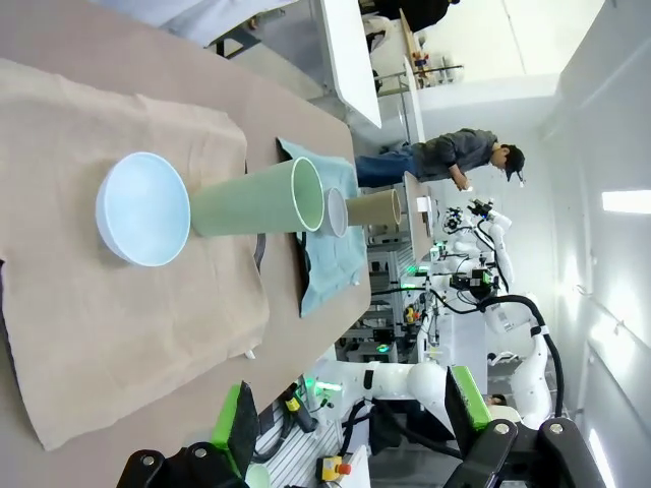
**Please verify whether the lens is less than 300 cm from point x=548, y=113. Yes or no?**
no

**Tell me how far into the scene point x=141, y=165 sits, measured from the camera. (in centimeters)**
The camera is 36.7 cm from point x=141, y=165.

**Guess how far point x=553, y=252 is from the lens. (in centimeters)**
About 499.6 cm from the camera.

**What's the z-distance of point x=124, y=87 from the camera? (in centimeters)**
38.3 cm, roughly.

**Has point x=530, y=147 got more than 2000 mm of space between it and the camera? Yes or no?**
yes

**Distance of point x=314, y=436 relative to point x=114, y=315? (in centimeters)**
Roughly 99.8 cm in a straight line.

